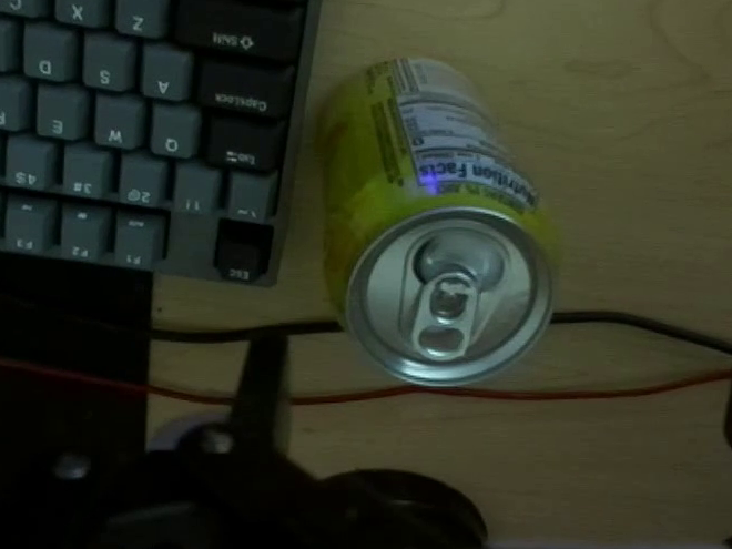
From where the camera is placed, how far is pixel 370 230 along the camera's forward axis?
0.692 ft

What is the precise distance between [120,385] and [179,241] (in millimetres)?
95

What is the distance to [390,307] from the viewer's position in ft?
0.72

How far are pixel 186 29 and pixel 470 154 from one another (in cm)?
11.3

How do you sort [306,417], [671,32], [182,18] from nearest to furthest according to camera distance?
1. [182,18]
2. [671,32]
3. [306,417]

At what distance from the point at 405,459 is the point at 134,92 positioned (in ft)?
0.72

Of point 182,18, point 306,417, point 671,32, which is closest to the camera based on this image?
point 182,18

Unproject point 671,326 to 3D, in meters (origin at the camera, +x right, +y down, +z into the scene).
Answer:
(0.138, 0.024, 0.368)

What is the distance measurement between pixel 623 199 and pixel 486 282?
0.14 metres

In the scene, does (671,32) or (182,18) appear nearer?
(182,18)

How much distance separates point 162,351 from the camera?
36.4 cm

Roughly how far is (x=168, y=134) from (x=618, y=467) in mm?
275

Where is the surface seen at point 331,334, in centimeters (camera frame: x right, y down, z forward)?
(-1.6, 2.7, 36.5)

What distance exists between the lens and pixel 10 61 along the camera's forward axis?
27.5 centimetres

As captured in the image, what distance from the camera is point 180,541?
113 millimetres

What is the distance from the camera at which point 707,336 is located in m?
0.37

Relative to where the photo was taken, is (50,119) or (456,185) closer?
(456,185)

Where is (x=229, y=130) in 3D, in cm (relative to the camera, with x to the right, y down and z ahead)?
(-4.8, -5.1, 28.7)

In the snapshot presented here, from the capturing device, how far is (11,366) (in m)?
0.36

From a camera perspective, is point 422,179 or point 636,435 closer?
point 422,179

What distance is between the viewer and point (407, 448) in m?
0.40

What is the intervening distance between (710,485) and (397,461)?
6.41 inches

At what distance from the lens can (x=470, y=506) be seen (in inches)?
16.43
